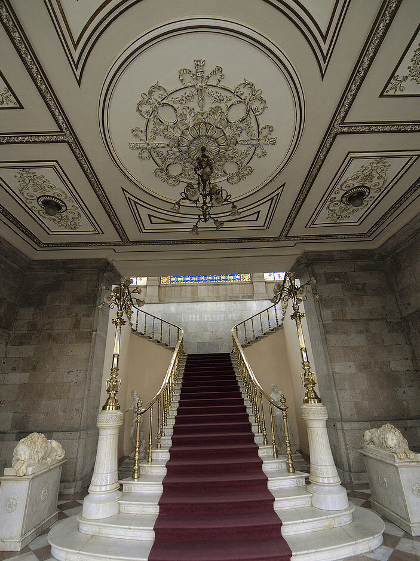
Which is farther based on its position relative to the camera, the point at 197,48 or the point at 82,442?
the point at 82,442

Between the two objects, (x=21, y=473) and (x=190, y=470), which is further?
(x=190, y=470)

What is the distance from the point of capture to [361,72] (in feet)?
9.28

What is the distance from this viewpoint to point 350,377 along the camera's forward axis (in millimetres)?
5006

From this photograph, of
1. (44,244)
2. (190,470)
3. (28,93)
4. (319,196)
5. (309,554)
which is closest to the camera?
(309,554)

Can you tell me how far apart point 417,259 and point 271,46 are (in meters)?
4.38

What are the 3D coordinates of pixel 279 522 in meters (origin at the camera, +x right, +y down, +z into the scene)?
(0.67, 2.34, 2.63)

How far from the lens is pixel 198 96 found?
9.94ft

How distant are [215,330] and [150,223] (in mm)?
6338

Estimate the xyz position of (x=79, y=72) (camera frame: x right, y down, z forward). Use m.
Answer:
(-1.25, -1.97, 2.74)

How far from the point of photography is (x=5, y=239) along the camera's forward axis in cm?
520

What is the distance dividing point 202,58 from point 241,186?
176cm

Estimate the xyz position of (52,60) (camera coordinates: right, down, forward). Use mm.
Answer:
(-1445, -2014, 2648)

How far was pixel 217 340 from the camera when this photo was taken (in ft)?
33.9

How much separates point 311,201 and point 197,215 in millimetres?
1897

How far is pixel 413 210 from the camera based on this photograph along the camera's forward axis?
4875 mm

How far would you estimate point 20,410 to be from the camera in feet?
16.1

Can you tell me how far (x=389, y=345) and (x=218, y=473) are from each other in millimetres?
3938

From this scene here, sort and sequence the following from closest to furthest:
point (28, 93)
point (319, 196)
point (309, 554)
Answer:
1. point (309, 554)
2. point (28, 93)
3. point (319, 196)

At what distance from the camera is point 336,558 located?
2.34 metres

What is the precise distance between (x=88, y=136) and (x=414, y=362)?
6.43m

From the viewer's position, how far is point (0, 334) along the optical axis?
16.9ft

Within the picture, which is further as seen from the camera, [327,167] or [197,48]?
[327,167]
